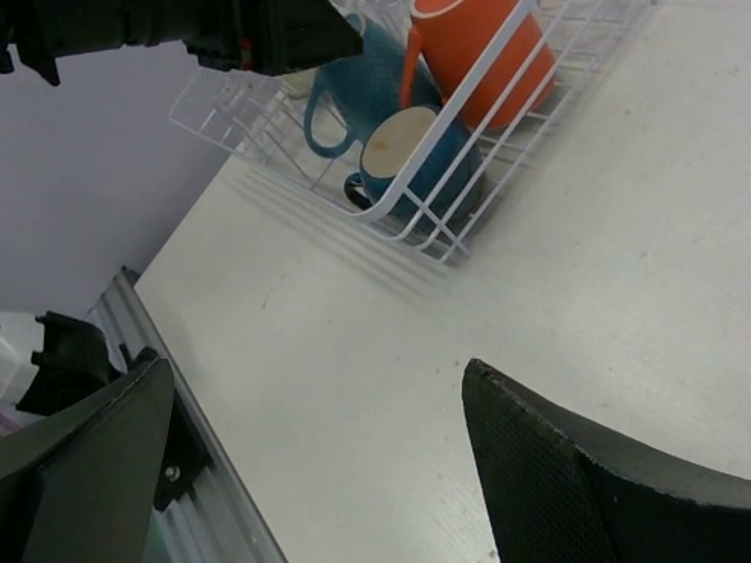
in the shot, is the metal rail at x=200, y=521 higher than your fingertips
No.
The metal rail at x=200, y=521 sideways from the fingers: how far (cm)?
Left 9.6 cm.
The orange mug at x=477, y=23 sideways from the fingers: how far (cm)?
Right 10.4 cm.
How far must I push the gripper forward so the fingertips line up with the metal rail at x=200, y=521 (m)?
0.082 m.
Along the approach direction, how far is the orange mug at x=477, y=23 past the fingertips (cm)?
29.8 cm.
